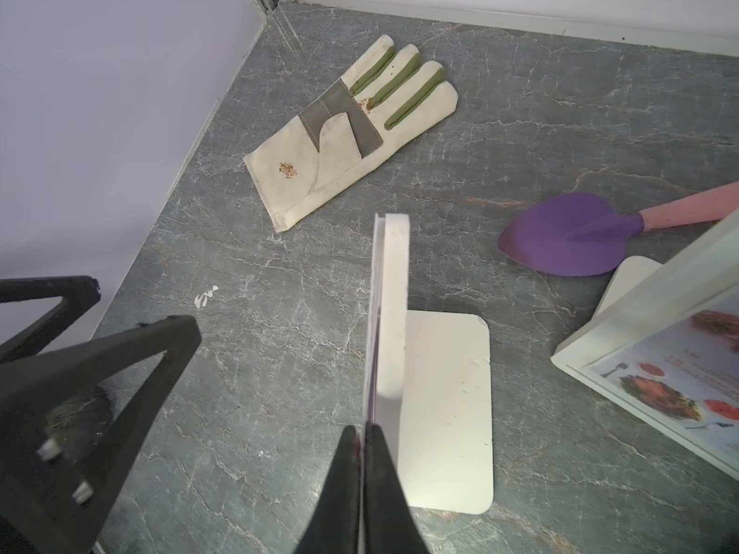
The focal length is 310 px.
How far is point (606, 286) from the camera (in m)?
0.258
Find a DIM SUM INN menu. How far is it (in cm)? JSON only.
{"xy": [711, 376], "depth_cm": 15.9}
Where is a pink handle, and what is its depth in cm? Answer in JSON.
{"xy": [711, 204], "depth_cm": 23.2}
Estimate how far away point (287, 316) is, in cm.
34.8
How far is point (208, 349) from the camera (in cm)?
37.3
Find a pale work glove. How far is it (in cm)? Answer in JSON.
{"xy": [391, 97], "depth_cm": 36.2}
